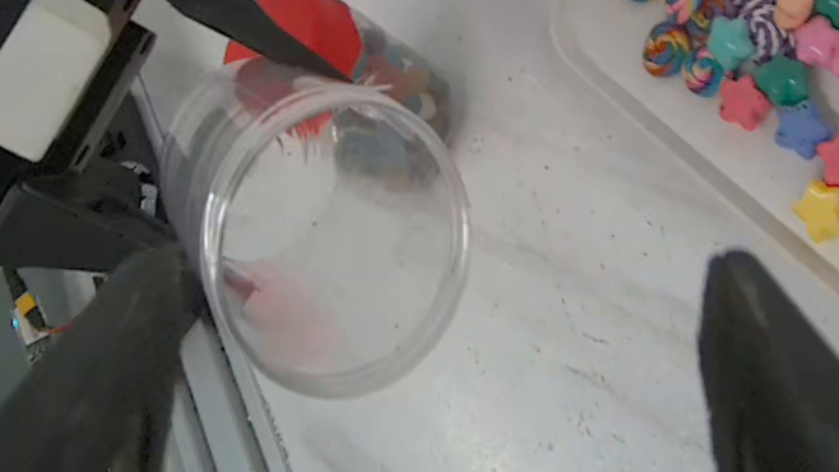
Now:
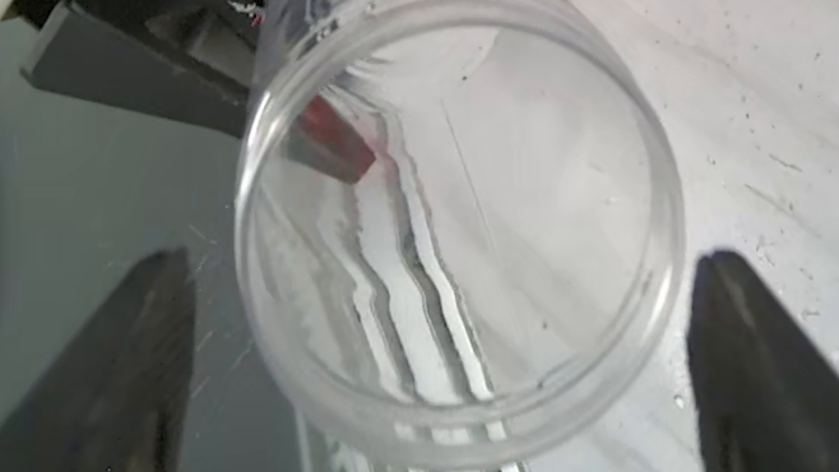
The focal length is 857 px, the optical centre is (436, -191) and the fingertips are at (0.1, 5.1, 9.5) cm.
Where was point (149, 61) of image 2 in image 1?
[86, 224]
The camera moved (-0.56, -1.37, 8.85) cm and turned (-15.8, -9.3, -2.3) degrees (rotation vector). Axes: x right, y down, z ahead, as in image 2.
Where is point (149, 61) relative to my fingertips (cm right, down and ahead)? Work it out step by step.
Same point in image 1: (86, 224)
Lens distortion: small, but non-square pixels can throw off triangulation
Depth by eye ≈ 19.1 cm
Right of the camera ≈ -6.4 cm
Down from the camera ≈ 5.2 cm
Offset = (right, down, depth) - fingertips = (-6.4, 5.2, 19.1) - (0.1, 5.1, 9.5) = (-6.5, 0.1, 9.6) cm
Between the fingers? no
